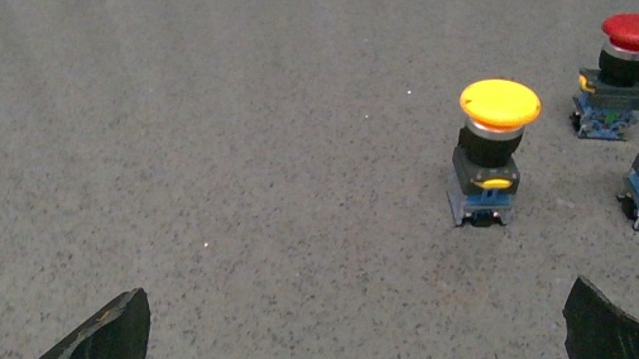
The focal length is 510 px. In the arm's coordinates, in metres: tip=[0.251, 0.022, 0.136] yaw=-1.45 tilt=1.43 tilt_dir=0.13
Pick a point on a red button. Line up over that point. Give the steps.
Red button: at (633, 32)
Going straight down, the gripper lands: below the image
Offset right in the image ≈ 0.190 m
Offset up in the image ≈ 0.233 m
Image right, in the arm's axes = (cos(yaw), sin(yaw)) = (cos(-1.45), sin(-1.45)) = (0.121, -0.993)
Image up, in the arm's axes = (-sin(yaw), cos(yaw)) = (0.993, 0.121)
Move = offset right × image right + offset up × image up = 0.190 × (0.121, -0.993) + 0.233 × (0.993, 0.121) = (0.254, -0.160) m
Goal = tip + move = (0.251, 0.022) + (0.254, -0.160) = (0.505, -0.138) m
Length of the move = √(0.254² + (-0.160)²) = 0.300 m
Already lined up (within 0.02 m)? 0.300 ≥ 0.02, so no
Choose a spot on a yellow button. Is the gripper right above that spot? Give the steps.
Yellow button: at (498, 104)
Going straight down, the gripper lands: below the image
Offset right in the image ≈ 0.087 m
Offset up in the image ≈ 0.157 m
Image right, in the arm's axes = (cos(yaw), sin(yaw)) = (cos(-1.45), sin(-1.45)) = (0.121, -0.993)
Image up, in the arm's axes = (-sin(yaw), cos(yaw)) = (0.993, 0.121)
Move = offset right × image right + offset up × image up = 0.087 × (0.121, -0.993) + 0.157 × (0.993, 0.121) = (0.166, -0.067) m
Goal = tip + move = (0.251, 0.022) + (0.166, -0.067) = (0.417, -0.045) m
Length of the move = √(0.166² + (-0.067)²) = 0.179 m
Lined up (within 0.02 m)? 0.179 ≥ 0.02, so no
